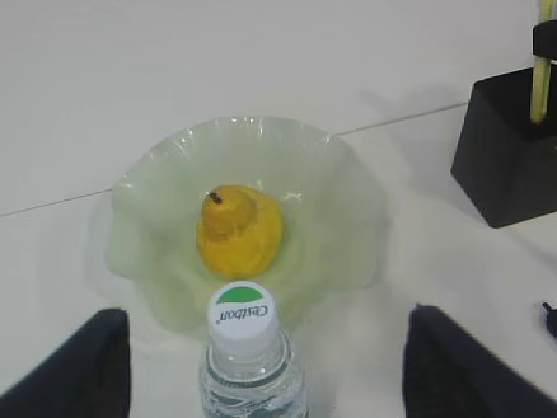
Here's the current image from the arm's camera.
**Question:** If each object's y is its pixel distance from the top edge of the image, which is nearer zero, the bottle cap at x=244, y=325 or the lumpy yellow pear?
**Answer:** the lumpy yellow pear

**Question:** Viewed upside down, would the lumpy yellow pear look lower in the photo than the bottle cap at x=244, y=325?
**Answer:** yes

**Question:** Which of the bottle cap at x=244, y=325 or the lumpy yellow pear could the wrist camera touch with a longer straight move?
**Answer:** the lumpy yellow pear

